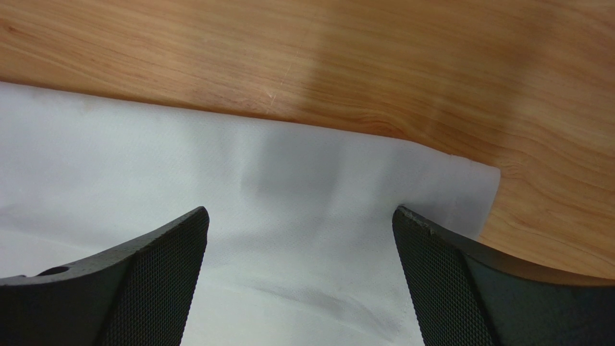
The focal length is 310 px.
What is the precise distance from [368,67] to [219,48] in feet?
0.23

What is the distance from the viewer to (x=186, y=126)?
16.5 centimetres

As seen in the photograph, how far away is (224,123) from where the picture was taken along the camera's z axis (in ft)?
0.52

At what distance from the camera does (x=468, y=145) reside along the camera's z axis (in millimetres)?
132

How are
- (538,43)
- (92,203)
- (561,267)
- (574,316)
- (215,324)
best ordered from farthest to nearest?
(215,324) → (92,203) → (561,267) → (538,43) → (574,316)

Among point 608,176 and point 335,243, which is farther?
point 335,243

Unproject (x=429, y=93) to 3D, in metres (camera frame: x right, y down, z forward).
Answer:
(0.052, -0.032, 0.127)

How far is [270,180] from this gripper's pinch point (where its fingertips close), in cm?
2.7

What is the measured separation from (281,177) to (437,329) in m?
0.10

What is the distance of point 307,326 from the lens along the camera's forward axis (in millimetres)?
206

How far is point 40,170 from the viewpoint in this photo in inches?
8.36

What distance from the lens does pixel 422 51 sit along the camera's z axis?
4.79 inches

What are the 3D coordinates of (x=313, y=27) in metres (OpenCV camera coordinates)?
(0.004, -0.060, 0.129)

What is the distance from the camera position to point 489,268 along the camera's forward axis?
0.236 ft

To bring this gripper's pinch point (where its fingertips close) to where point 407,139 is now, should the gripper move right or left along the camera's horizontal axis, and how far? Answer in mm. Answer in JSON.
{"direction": "right", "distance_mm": 47}

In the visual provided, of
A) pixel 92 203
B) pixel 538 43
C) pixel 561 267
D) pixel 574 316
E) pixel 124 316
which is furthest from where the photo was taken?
pixel 92 203

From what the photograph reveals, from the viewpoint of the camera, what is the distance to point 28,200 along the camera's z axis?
230mm

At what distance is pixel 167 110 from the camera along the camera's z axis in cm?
16.4

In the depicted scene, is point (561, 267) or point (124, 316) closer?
point (124, 316)

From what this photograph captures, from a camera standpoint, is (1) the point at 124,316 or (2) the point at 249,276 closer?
(1) the point at 124,316

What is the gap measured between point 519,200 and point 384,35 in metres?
0.09

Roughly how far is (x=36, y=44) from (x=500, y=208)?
25.5 cm

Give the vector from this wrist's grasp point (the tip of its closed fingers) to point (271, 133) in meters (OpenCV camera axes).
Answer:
(-0.015, -0.036, 0.004)

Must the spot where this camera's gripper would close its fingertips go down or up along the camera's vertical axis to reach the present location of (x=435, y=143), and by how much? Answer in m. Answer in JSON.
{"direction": "up", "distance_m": 0.030}

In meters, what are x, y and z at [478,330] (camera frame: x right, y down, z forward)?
(0.043, 0.039, 0.076)

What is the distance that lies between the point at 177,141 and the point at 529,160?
17.0cm
